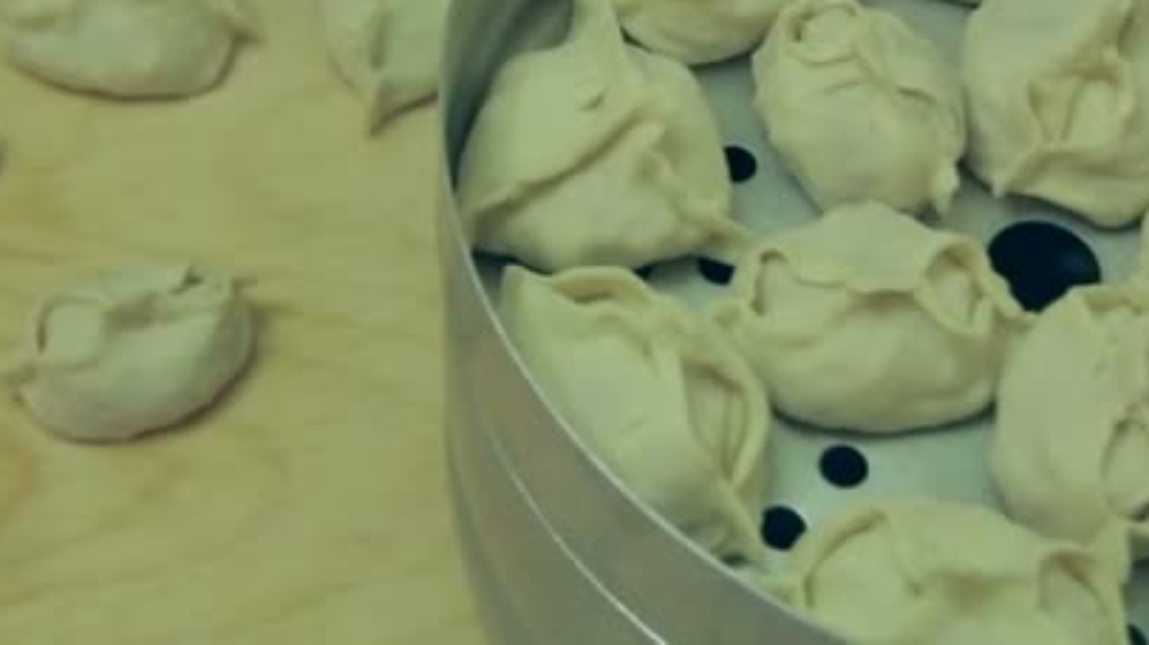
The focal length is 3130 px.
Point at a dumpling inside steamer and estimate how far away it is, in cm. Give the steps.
Position in the image: (873, 321)
Opposite edges: (717, 304), (1011, 338)
Span in pixels = √((1011 - 717)² + (338 - 304)²) = 296 px
Real span ≈ 6.7 cm
Depth = focal length × real span / span in pixels = 3130 × 6.7 / 296 = 70.8 cm
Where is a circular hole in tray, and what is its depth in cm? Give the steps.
Position in the image: (1042, 261)
Opposite edges: (991, 250), (1102, 275)
Span in pixels = √((1102 - 991)² + (275 - 250)²) = 114 px
Real span ≈ 2.7 cm
Depth = focal length × real span / span in pixels = 3130 × 2.7 / 114 = 74.1 cm
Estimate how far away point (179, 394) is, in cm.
74.2
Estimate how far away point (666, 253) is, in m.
0.73
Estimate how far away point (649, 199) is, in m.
0.72
